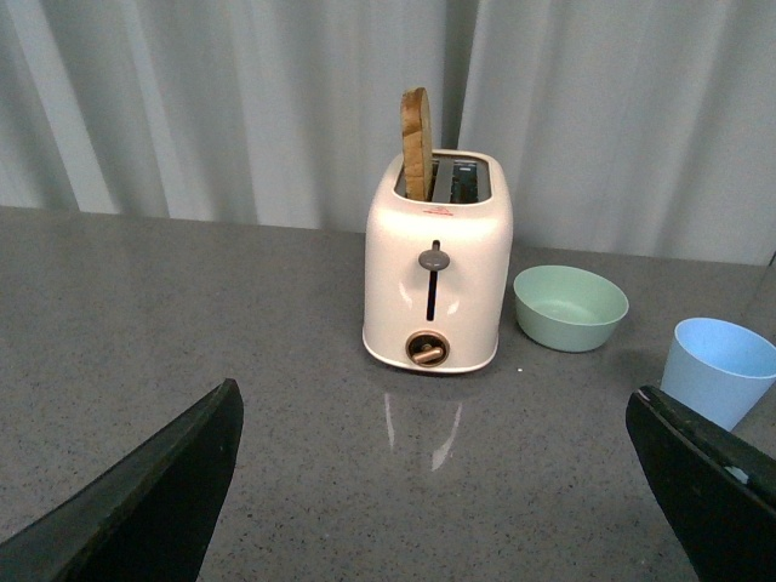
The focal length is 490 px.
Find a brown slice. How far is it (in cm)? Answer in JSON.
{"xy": [416, 112], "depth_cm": 41.4}
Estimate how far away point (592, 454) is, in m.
0.388
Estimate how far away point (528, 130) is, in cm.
64.9
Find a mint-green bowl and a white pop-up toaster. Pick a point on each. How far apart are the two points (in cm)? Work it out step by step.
Mint-green bowl: at (570, 308), depth: about 56.8 cm
White pop-up toaster: at (438, 254), depth: about 37.0 cm
Difference in the image plane: about 18.2 cm
Depth difference = 56.8 - 37.0 = 19.8 cm
Distance = sqrt(difference in the image plane^2 + depth difference^2) = sqrt(18.2^2 + 19.8^2) = 26.9 cm
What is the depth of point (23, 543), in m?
0.059
